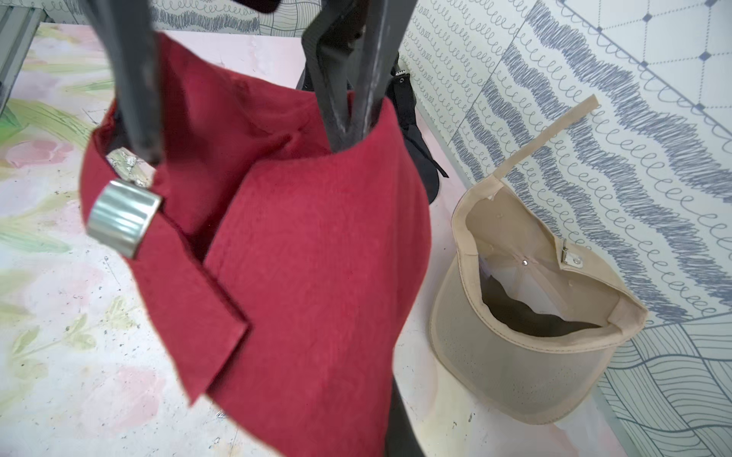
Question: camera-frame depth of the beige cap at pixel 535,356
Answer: 30.1 centimeters

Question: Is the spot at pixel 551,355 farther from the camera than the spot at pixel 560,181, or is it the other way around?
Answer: the spot at pixel 560,181

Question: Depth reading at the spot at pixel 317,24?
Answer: 11.9 centimeters

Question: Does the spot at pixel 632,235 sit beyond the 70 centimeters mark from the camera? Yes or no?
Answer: no

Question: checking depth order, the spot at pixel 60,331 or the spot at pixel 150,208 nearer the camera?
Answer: the spot at pixel 150,208

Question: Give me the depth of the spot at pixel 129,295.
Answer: 29.5 centimeters

